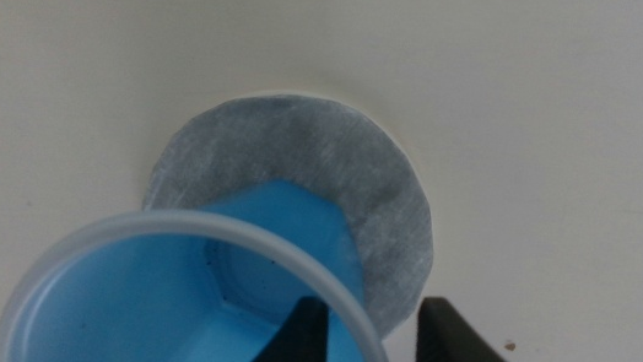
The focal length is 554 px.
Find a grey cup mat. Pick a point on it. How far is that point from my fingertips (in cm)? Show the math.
Where the fingertips would meet: pixel (373, 337), depth ≈ 11.9 cm
Grey cup mat: pixel (317, 153), depth ≈ 16.9 cm
Ahead = object depth - fingertip depth = 16.9 - 11.9 = 5.0 cm
Right of the fingertips ≈ -1.4 cm
Down from the fingertips ≈ -4.2 cm
Total distance = √(ahead² + right² + down²) = √(5.0² + (-1.4)² + (-4.2)²) = 6.7 cm
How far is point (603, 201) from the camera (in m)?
0.169
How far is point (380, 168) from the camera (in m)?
0.168
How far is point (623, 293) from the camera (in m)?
0.175
